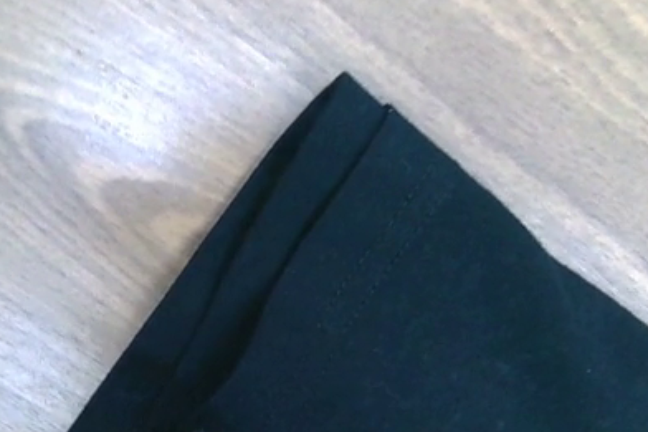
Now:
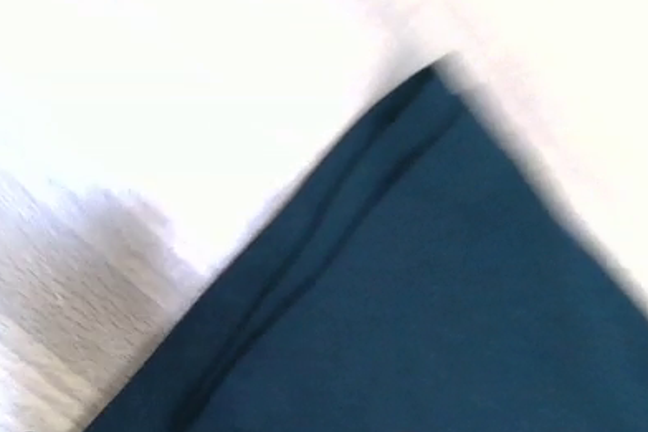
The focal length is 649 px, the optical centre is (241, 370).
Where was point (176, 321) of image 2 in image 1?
[72, 425]
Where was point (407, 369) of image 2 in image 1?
out of view
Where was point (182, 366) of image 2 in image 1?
out of view
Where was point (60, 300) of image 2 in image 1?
out of view
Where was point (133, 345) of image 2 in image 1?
out of view
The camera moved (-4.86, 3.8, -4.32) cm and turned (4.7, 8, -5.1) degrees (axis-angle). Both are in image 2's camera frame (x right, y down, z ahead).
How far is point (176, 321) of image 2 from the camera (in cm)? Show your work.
In image 1: (72, 425)
Lens distortion: small
Without the rotation = (72, 425) rotated by (-4.7, -8, 5.1) degrees = (-38, 463)
Disparity in x = -38 - 176 = -214 px
Pixels from centre = -38 - 241 = -279 px
Depth = (focal length * move right - pixels from centre * move ahead) / disparity = (649 * (-4.86) - (-279) * (-4.32)) / (-214) = (-3154.14 - 1205.28) / (-214) = -4359.42 / (-214) = 20.4 cm
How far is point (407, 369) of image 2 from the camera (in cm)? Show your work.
In image 1: out of view, so can't triangulate
Depth by eye ~ 21.8 cm
